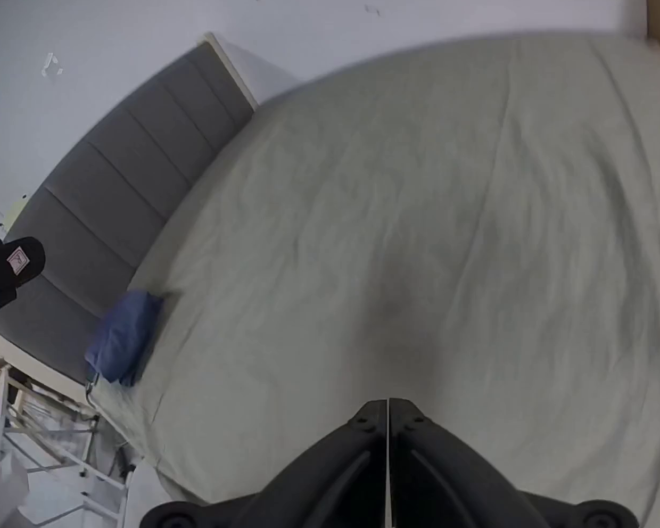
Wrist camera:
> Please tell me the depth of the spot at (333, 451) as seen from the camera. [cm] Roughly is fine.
7 centimetres
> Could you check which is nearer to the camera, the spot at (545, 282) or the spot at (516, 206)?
The spot at (545, 282)
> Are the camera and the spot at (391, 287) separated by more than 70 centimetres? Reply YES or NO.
NO
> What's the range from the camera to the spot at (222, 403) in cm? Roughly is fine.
33 centimetres
